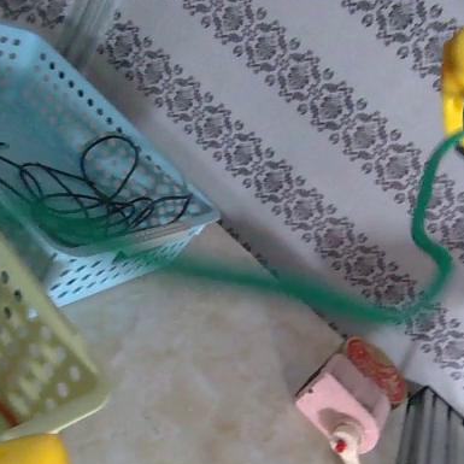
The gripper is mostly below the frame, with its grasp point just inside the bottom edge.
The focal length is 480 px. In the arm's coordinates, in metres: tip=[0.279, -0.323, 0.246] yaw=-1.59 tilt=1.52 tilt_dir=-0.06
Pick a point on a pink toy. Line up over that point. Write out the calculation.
Pink toy: pixel (341, 400)
Where the gripper would land: below the image
Error right in the image ≈ 0.179 m
Error up in the image ≈ 0.279 m
Image right, in the arm's axes = (cos(yaw), sin(yaw)) = (cos(-1.59), sin(-1.59)) = (-0.019, -1.000)
Image up, in the arm's axes = (-sin(yaw), cos(yaw)) = (1.000, -0.019)
Move = error right × image right + error up × image up = 0.179 × (-0.019, -1.000) + 0.279 × (1.000, -0.019) = (0.276, -0.184) m
Target = tip + move = (0.279, -0.323) + (0.276, -0.184) = (0.555, -0.507) m
Distance to move = √(0.276² + (-0.184)²) = 0.332 m
Already lined up (within 0.02 m)? 0.332 ≥ 0.02, so no
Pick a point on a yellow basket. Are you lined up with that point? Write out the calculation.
Yellow basket: pixel (23, 352)
Where the gripper would land: below the image
Error right in the image ≈ -0.073 m
Error up in the image ≈ 0.161 m
Image right, in the arm's axes = (cos(yaw), sin(yaw)) = (cos(-1.59), sin(-1.59)) = (-0.019, -1.000)
Image up, in the arm's axes = (-sin(yaw), cos(yaw)) = (1.000, -0.019)
Move = error right × image right + error up × image up = -0.073 × (-0.019, -1.000) + 0.161 × (1.000, -0.019) = (0.162, 0.070) m
Target = tip + move = (0.279, -0.323) + (0.162, 0.070) = (0.441, -0.253) m
Distance to move = √(0.162² + 0.070²) = 0.176 m
Lined up (within 0.02 m)? 0.176 ≥ 0.02, so no
